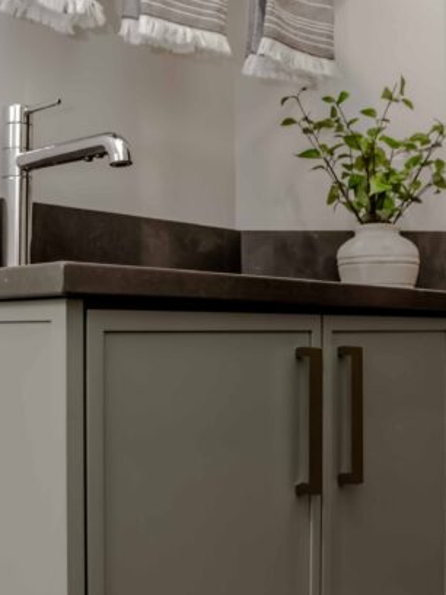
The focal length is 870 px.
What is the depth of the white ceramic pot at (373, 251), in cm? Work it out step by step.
Edge pixels: (336, 255), (419, 255)
True size ≈ 16.1 cm
Size in the image = 419 - 336 = 83 px
Depth = focal length * true size / size in the image = 870 * 16.1 / 83 = 168.8 cm
